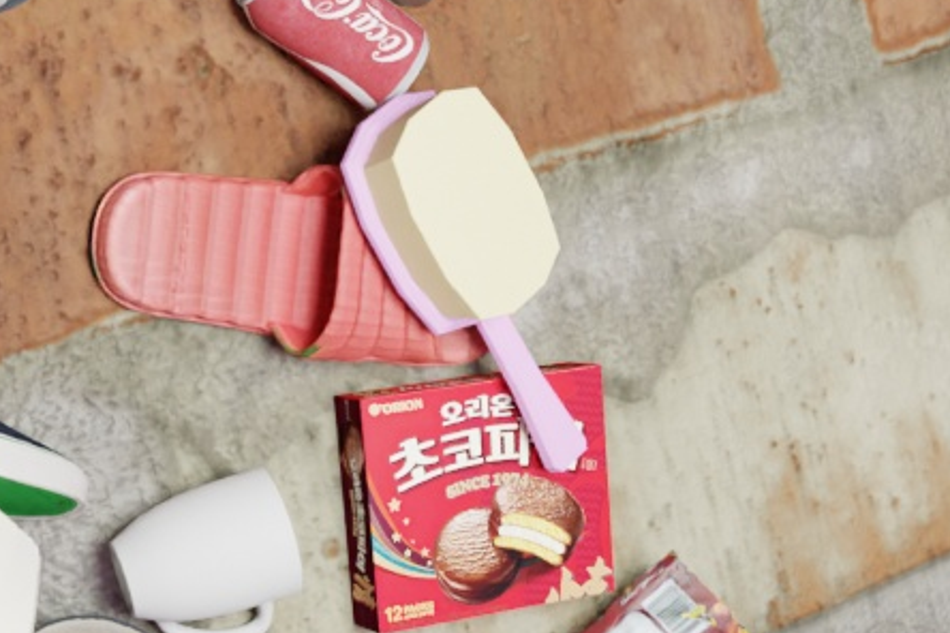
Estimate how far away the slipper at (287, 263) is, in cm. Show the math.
Edge pixels: (96, 210), (483, 353)
Actual span across the line of sight ~ 22.2 cm
Apparent span = sqrt((483 - 96)**2 + (353 - 210)**2) = 413 px
Focal length ~ 1960 px
Depth = focal length * actual span / apparent span = 1960 * 22.2 / 413 = 105.4 cm
